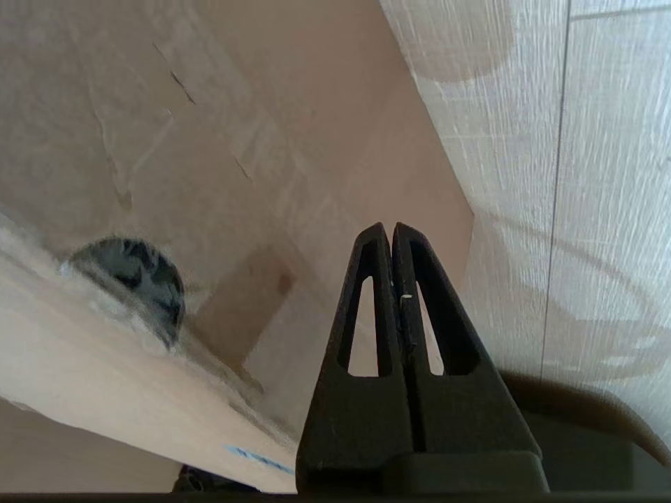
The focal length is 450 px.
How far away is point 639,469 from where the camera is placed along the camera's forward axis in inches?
14.92

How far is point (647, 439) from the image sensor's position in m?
0.453

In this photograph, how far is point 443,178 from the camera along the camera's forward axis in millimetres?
232

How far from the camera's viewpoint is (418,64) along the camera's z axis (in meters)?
0.188

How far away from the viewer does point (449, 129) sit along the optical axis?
0.211 m

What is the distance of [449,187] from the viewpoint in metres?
0.236

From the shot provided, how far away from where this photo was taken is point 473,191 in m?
0.240
